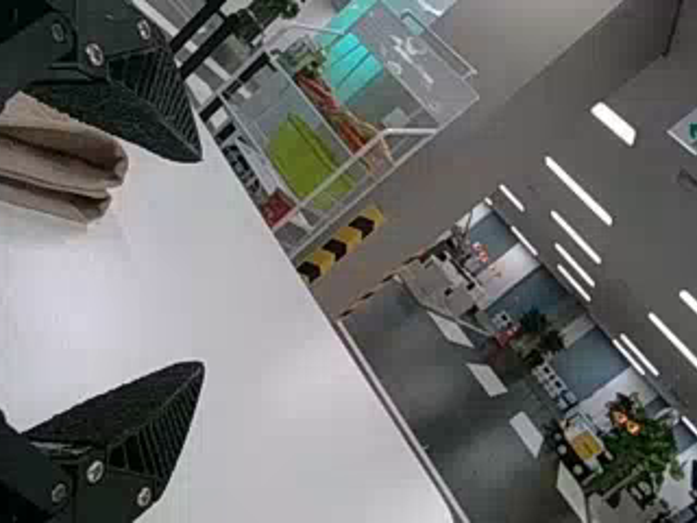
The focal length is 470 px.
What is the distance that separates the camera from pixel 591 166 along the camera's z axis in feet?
16.946

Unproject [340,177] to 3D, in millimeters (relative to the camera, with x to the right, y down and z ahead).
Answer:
(-26, -324, 1832)

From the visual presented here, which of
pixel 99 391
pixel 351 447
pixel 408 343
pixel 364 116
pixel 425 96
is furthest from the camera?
pixel 408 343

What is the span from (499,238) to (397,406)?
17.237 feet

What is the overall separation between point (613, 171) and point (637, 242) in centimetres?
144.9

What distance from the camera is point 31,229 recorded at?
1.109 feet

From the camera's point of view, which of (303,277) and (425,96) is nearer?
(425,96)

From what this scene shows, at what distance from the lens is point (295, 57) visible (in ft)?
6.640

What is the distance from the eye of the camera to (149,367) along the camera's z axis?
0.337 metres

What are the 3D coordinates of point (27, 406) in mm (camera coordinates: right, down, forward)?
(-161, 73, 249)

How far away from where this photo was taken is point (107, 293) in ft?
1.163

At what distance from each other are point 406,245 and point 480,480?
2.033 meters

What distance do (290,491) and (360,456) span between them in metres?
0.139

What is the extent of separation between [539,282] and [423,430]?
5.397 meters

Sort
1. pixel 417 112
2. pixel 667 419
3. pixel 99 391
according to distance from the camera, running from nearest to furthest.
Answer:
pixel 99 391 → pixel 417 112 → pixel 667 419

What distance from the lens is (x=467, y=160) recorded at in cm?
250.0

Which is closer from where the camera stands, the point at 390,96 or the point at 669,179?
the point at 390,96

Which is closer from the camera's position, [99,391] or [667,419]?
[99,391]

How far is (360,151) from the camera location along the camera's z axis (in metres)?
1.748

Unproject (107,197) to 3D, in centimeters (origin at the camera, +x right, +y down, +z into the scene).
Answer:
(-20.3, -5.5, 41.5)

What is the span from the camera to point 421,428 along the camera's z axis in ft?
11.102

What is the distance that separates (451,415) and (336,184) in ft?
10.151

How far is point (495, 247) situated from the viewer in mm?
7936
